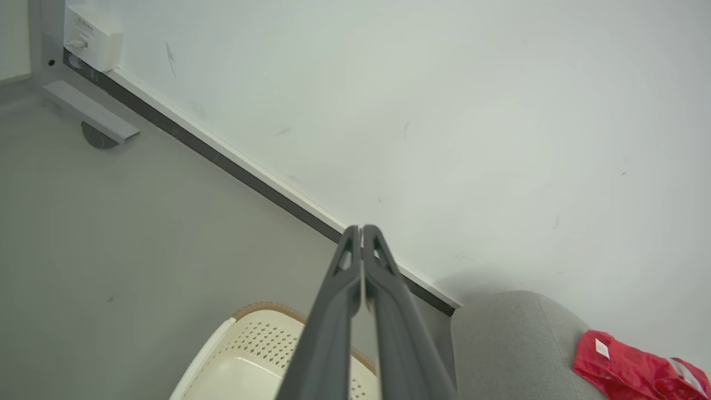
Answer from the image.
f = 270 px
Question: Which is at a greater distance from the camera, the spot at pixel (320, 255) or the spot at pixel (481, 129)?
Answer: the spot at pixel (320, 255)

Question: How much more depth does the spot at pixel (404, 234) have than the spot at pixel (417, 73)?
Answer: 9.5 inches

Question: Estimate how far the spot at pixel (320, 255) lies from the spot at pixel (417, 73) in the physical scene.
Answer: 19.3 inches

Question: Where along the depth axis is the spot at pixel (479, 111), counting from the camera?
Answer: 20.8 inches

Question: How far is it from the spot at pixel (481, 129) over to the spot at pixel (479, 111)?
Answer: 1.5 inches

